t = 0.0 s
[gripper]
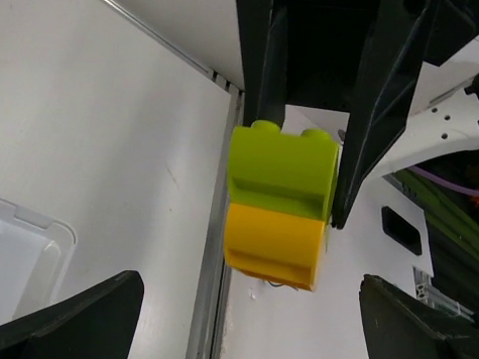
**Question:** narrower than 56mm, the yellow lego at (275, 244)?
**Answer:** yes

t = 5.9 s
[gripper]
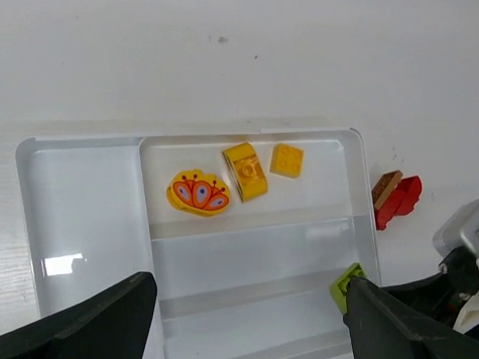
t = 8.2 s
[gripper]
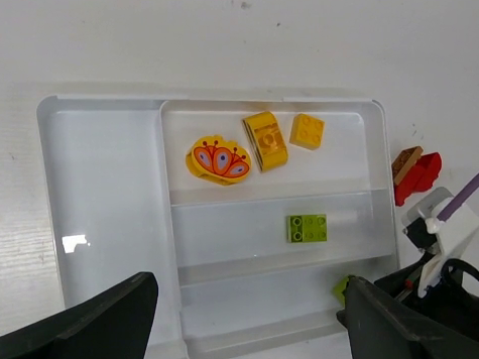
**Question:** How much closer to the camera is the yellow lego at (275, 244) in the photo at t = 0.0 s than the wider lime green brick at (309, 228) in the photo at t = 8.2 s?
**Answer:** 327mm

